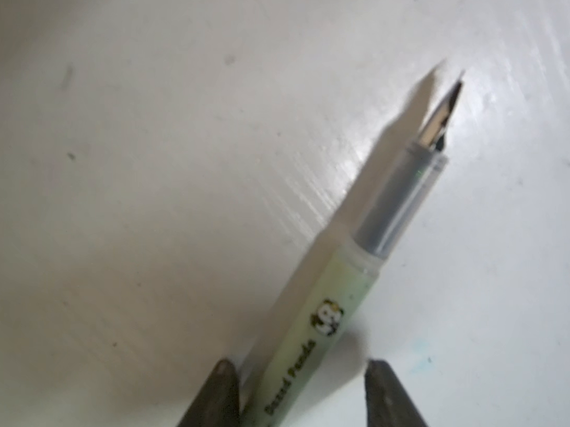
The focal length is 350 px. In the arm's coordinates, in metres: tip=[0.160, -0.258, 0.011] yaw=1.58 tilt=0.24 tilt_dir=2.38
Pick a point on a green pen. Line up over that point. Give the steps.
Green pen: pixel (325, 320)
Where the gripper would land: (301, 383)
Offset right in the image ≈ 0.006 m
Offset up in the image ≈ 0.020 m
Image right, in the arm's axes = (cos(yaw), sin(yaw)) = (cos(1.58), sin(1.58)) = (-0.009, 1.000)
Image up, in the arm's axes = (-sin(yaw), cos(yaw)) = (-1.000, -0.009)
Move = offset right * image right + offset up * image up = 0.006 * (-0.009, 1.000) + 0.020 * (-1.000, -0.009) = (-0.020, 0.006) m
Goal = tip + move = (0.160, -0.258) + (-0.020, 0.006) = (0.140, -0.252) m
Distance to move = sqrt((-0.020)^2 + 0.006^2) = 0.021 m
Already lined up (within 0.02 m)? 0.021 >= 0.02, so no
